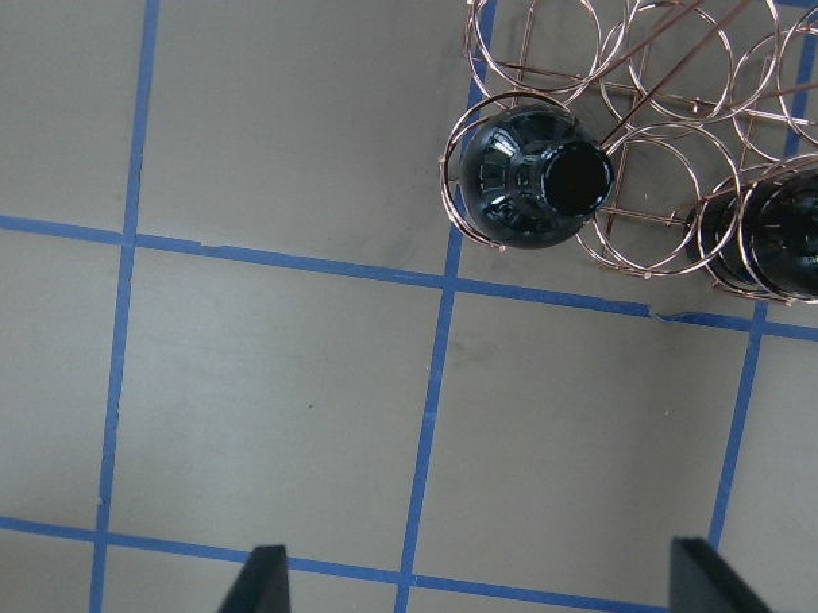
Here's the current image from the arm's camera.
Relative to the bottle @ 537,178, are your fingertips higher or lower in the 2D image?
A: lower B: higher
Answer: A
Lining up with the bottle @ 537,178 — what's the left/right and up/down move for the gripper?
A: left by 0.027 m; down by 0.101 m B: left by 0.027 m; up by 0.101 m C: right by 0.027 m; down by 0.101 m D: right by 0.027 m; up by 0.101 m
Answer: D
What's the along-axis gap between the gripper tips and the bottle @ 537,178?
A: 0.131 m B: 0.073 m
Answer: B
